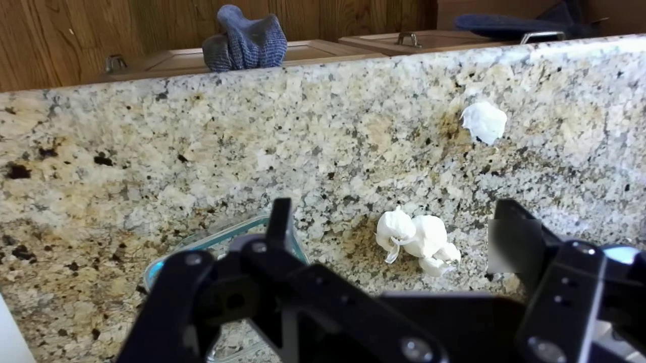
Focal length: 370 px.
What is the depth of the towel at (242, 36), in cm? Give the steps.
Actual size ≈ 11.0 cm
Endpoints: (205, 40), (283, 32)
Size in the image = √((283 − 205)² + (40 − 32)²) = 78 px
Depth = focal length × actual size ÷ size in the image = 370 × 11.0 ÷ 78 = 52.2 cm
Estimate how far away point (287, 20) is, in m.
1.243
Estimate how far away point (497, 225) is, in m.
0.158
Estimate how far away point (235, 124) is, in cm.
39.9
